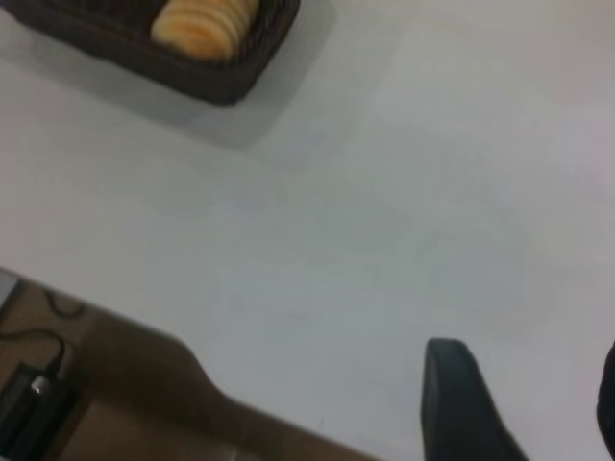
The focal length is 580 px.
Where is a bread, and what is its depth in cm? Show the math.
Pixel: (204, 25)
Edges: (151, 30), (249, 30)
Size in the image = 249 − 151 = 98 px
Real size ≈ 7.3 cm
Distance = focal length × real size / size in the image = 580 × 7.3 / 98 = 43.2 cm
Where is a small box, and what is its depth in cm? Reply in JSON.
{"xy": [28, 392], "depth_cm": 117.8}
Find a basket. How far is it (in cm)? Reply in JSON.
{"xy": [207, 83], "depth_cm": 43.3}
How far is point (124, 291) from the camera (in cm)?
44.1
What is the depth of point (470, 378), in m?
0.105
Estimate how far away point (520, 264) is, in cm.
45.1
